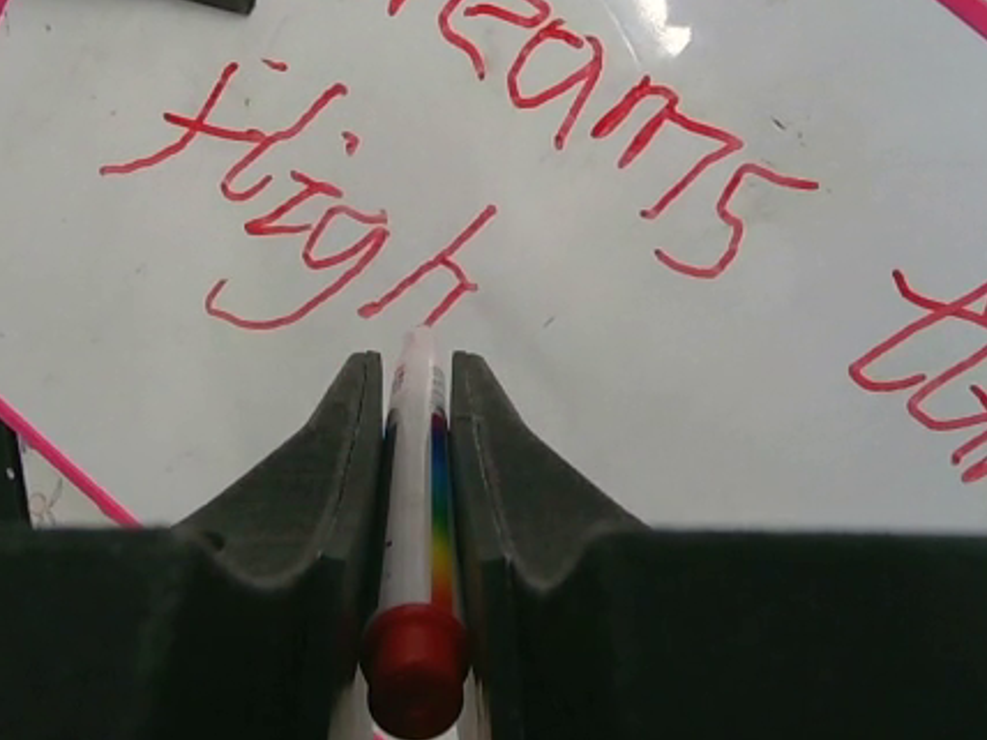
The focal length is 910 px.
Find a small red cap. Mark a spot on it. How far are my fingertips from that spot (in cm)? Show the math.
Where the fingertips would meet: pixel (421, 373), depth ≈ 14.9 cm
Small red cap: pixel (416, 655), depth ≈ 8.0 cm
Forward = object depth − fingertip depth = 8.0 − 14.9 = -6.9 cm
Right of the fingertips ≈ 0.0 cm
Down from the fingertips ≈ 1.6 cm
Straight-line distance = √(forward² + right² + down²) = √((-6.9)² + 0.0² + 1.6²) = 7.1 cm
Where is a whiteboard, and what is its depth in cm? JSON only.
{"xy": [785, 233], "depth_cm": 21.6}
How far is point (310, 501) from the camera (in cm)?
8.8
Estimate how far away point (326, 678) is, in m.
0.06
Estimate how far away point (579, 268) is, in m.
0.23
